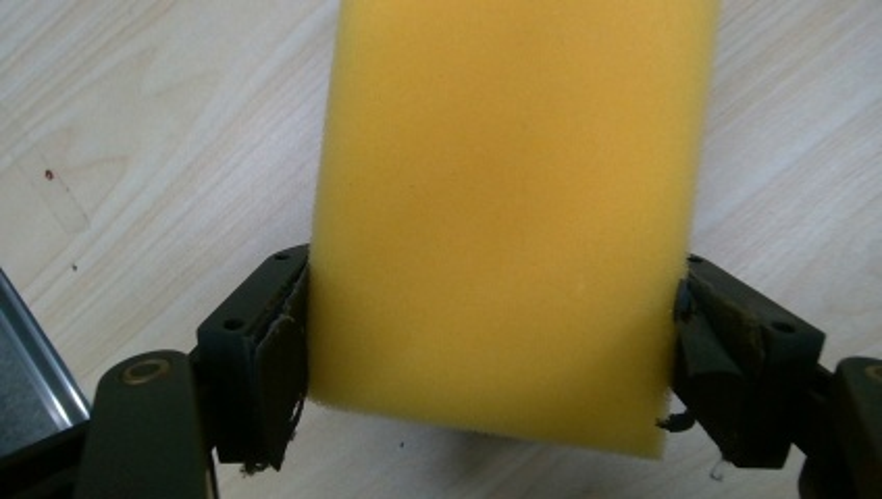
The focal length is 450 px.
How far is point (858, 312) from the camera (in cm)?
12.1
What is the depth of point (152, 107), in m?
0.149
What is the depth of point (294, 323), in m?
0.081
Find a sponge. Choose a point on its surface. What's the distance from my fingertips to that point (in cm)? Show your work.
Where the fingertips would meet: pixel (479, 279), depth: about 11.4 cm
Sponge: pixel (516, 107), depth: about 8.0 cm
Ahead = object depth - fingertip depth = 8.0 - 11.4 = -3.4 cm
Right of the fingertips: about 0.4 cm
Down from the fingertips: about -3.3 cm
Distance = sqrt(ahead^2 + right^2 + down^2) = sqrt((-3.4)^2 + 0.4^2 + (-3.3)^2) = 4.8 cm
